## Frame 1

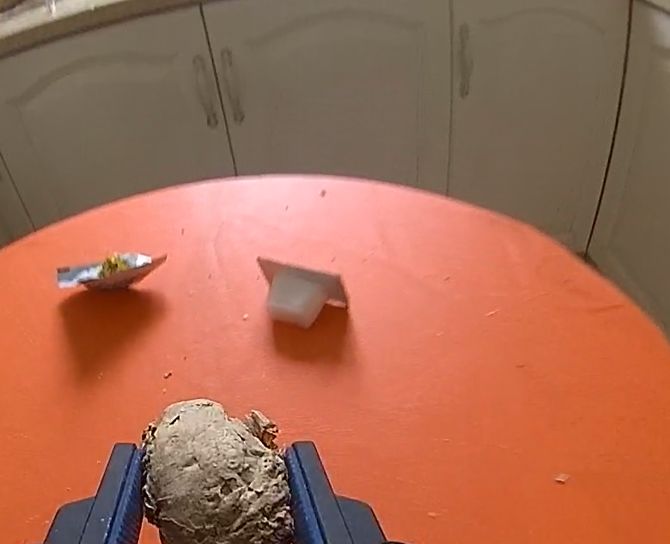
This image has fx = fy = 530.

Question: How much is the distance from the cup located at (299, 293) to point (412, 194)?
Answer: 14.4 centimetres

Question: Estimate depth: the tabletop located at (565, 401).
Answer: 24.0 centimetres

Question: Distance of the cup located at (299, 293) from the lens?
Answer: 27.7 centimetres

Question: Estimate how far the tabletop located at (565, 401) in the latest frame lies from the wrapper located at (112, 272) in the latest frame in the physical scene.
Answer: 26.6 centimetres

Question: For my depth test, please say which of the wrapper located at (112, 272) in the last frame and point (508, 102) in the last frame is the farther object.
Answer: point (508, 102) in the last frame

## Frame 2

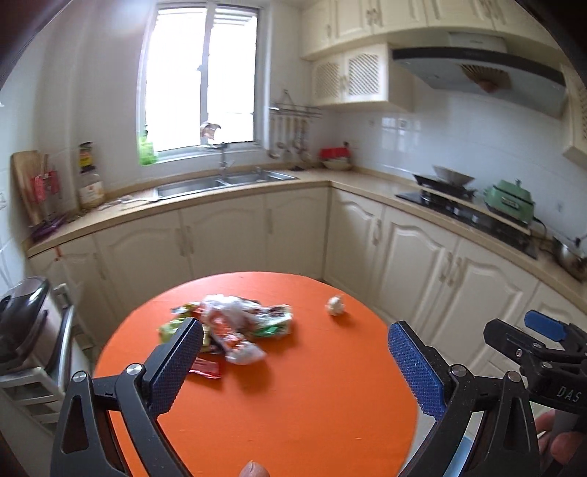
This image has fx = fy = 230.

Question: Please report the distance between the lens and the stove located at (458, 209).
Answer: 93.3 centimetres

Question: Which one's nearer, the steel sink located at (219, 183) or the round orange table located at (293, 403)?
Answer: the round orange table

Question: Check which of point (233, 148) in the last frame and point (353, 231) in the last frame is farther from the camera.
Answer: point (233, 148) in the last frame

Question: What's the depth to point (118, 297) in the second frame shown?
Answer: 103.3 centimetres

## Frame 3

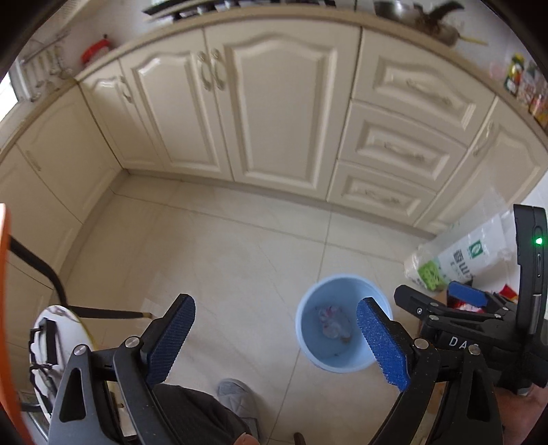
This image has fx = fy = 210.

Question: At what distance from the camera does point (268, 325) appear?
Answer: 70.9 centimetres

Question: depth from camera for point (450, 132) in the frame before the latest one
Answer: 110.0 centimetres

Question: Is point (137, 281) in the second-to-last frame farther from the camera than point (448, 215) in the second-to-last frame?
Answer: yep

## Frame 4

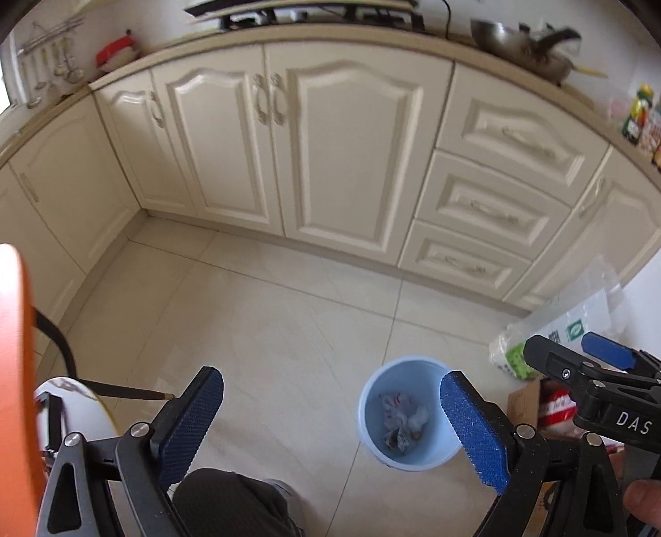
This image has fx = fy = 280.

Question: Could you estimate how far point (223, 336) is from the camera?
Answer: 86.7 centimetres

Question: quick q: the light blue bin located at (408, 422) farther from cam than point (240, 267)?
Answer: nope

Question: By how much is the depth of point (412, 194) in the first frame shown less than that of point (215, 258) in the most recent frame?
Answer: 68.6 centimetres

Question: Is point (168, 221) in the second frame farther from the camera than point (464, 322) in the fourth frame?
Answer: yep

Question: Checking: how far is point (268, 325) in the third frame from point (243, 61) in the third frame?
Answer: 82.9 centimetres

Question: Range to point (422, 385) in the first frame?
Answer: 25.1 centimetres

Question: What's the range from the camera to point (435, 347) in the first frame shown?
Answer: 27.0 centimetres

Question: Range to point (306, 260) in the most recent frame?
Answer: 107.1 centimetres

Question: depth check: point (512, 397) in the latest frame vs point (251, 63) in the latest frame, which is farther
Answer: point (512, 397) in the latest frame

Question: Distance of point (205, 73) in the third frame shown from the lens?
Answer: 49.3 centimetres

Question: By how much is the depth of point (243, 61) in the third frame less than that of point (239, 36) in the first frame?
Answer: 36.1 centimetres

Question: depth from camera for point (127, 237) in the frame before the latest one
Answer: 90.6 centimetres

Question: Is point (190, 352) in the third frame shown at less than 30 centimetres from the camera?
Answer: nope

